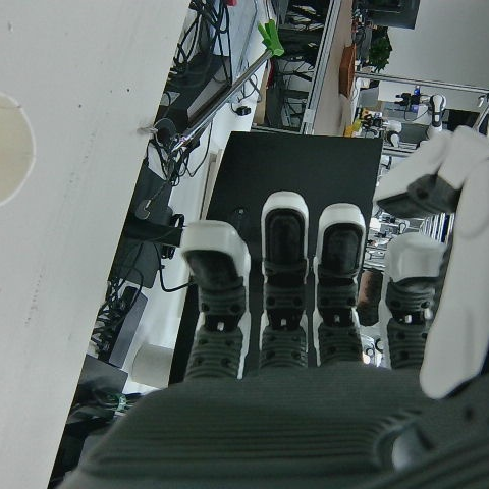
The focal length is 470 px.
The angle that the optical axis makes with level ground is 15°.
